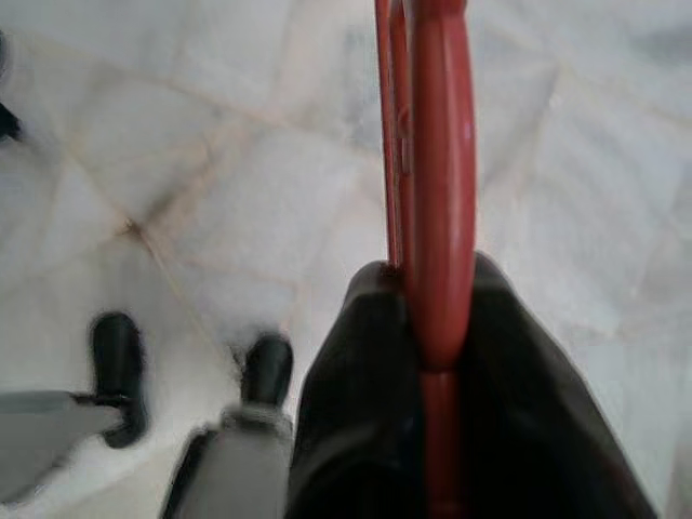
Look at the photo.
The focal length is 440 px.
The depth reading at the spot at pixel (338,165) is 67.4 cm.
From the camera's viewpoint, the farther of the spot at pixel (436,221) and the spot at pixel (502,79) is the spot at pixel (502,79).
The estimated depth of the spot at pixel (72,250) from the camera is 63.0 cm.
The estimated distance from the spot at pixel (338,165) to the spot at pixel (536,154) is 33.4 cm.
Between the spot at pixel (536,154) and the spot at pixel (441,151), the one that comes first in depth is the spot at pixel (441,151).
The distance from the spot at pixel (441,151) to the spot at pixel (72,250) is 70.0 cm.
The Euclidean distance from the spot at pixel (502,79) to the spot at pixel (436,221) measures 75.8 cm.
